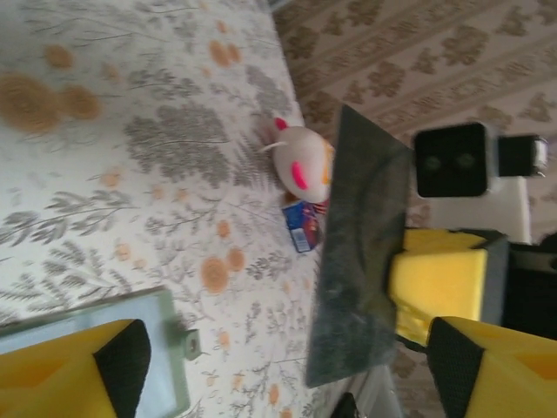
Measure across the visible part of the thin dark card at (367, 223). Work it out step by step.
Real size ≈ 8.4 cm
Opposite edges: (346, 377), (381, 129)
Apparent size = √((381 − 346)² + (377 − 129)²) = 250 px
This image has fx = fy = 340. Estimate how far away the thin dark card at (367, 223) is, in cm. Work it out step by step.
Depth = focal length × real size ÷ apparent size = 340 × 8.4 ÷ 250 = 11.4 cm
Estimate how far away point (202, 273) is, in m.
0.349
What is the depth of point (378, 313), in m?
0.120
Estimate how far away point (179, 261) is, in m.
0.328
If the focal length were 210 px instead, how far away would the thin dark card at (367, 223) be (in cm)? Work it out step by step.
Depth = focal length × real size ÷ apparent size = 210 × 8.4 ÷ 250 = 7.1 cm
